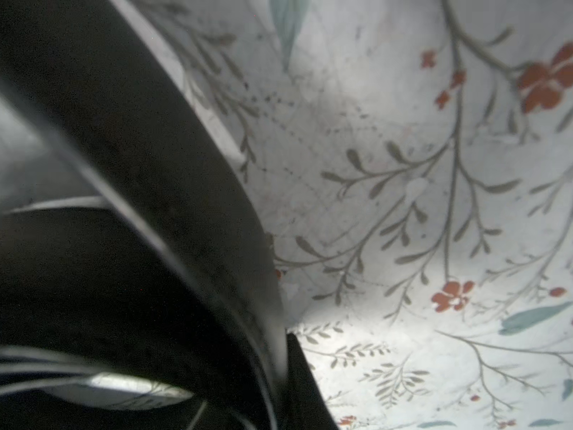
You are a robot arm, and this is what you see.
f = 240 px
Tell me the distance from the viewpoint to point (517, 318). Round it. 12 centimetres
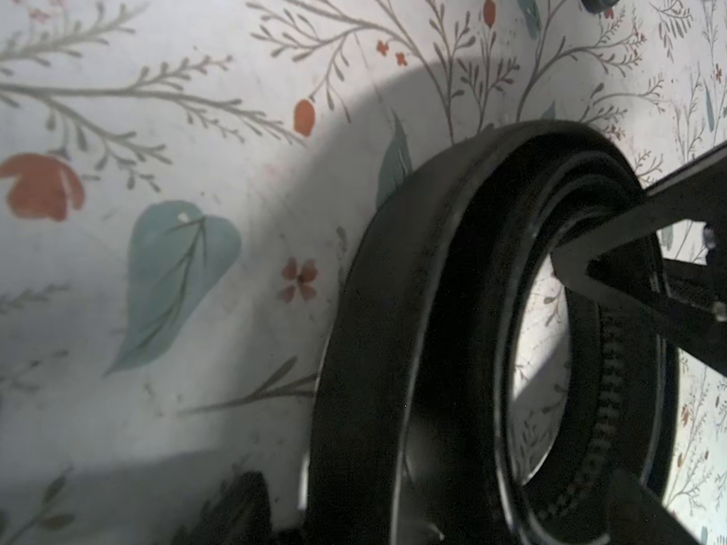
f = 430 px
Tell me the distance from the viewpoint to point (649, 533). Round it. 7 centimetres
